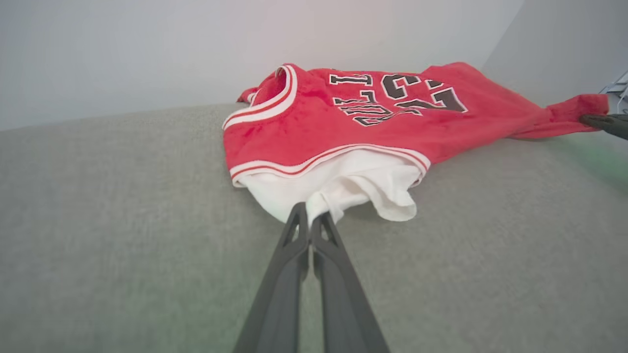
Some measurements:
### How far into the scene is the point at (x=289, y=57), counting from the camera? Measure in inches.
around 15.9 inches

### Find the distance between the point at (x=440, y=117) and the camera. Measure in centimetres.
around 27.6 centimetres

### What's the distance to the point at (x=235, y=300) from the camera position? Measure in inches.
around 5.6 inches

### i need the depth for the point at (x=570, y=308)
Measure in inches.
around 6.2 inches

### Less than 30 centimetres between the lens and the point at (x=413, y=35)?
nope

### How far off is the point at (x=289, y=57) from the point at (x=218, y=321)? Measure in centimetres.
around 38.5 centimetres

